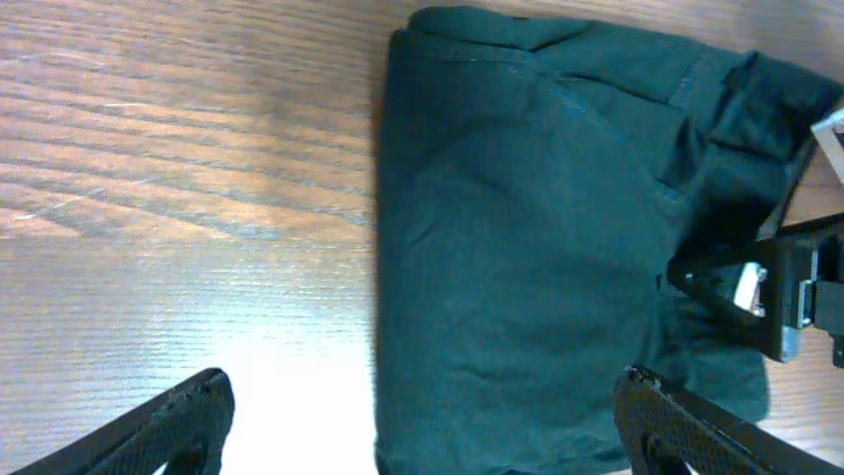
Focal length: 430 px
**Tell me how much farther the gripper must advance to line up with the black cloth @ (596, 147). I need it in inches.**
~8.5in

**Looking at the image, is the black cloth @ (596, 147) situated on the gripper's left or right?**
right

